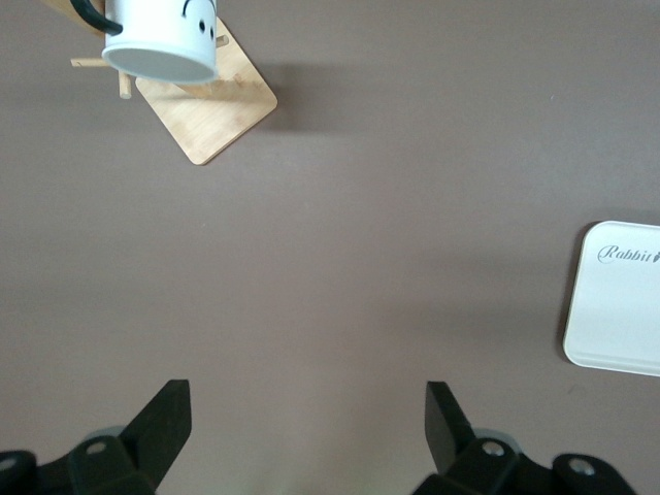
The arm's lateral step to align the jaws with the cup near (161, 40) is 12.3 centimetres left.
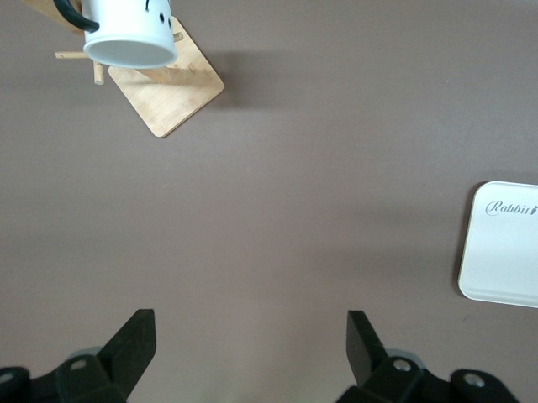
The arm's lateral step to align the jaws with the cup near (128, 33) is 11.9 centimetres left.
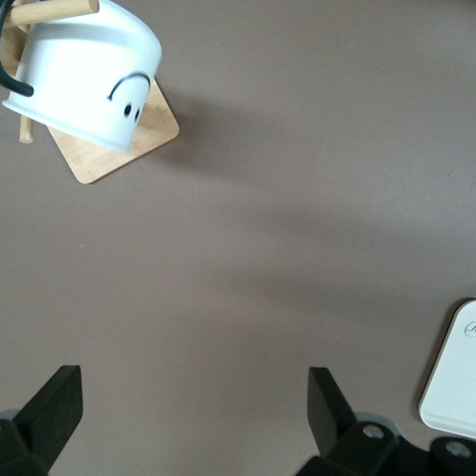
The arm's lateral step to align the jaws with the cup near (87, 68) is 7.4 centimetres left.
